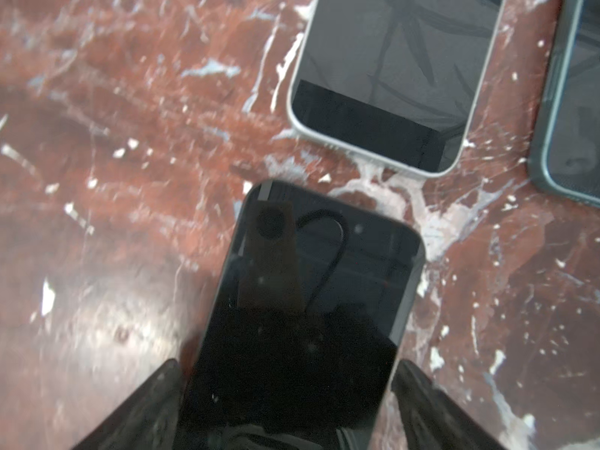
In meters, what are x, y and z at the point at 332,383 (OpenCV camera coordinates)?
(0.012, 0.055, 0.095)

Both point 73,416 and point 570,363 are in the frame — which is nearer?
point 73,416

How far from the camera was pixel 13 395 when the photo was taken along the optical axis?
3.44 inches

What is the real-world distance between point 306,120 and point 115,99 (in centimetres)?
7.3

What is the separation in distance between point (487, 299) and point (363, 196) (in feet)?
0.224

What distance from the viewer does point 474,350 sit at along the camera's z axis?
11.3 centimetres

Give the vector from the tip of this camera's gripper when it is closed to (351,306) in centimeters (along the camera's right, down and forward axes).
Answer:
(2.6, -2.3, 0.2)

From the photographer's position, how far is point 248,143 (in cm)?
10.0

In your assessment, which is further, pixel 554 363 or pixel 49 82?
pixel 554 363

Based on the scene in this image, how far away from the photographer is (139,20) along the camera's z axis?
0.310 ft

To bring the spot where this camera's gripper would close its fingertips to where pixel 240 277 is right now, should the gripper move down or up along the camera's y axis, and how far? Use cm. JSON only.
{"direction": "up", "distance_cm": 3.3}

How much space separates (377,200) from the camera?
108 mm

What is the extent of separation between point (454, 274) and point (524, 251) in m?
0.033

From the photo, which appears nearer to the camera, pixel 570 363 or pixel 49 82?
pixel 49 82

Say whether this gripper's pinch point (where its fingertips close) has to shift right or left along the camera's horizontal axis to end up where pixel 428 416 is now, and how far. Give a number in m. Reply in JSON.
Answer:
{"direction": "right", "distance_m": 0.043}

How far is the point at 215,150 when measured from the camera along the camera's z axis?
3.87 inches

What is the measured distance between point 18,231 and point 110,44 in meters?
0.074

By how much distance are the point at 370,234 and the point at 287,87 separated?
64mm

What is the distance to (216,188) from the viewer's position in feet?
0.322

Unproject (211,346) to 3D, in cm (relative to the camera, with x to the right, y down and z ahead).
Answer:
(-3.2, 4.1, 8.9)

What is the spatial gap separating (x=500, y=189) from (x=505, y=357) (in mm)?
68

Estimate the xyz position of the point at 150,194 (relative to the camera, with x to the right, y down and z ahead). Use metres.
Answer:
(-0.058, -0.011, 0.095)

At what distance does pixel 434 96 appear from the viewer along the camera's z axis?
0.104 meters

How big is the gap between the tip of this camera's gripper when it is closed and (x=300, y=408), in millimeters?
14

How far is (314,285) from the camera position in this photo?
9.4 centimetres
